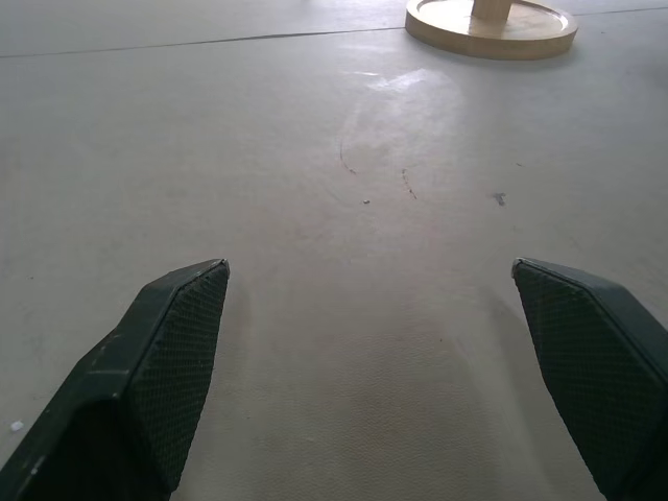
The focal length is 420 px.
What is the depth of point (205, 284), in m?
0.087
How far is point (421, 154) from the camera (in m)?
0.179
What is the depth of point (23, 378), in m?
0.100
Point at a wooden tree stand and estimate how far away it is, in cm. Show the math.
Position in the image: (478, 28)
Edges: (407, 29), (576, 29)
Span in pixels = 576 − 407 = 169 px
Actual span ≈ 12.0 cm
Depth = focal length × actual span ÷ span in pixels = 420 × 12.0 ÷ 169 = 29.8 cm
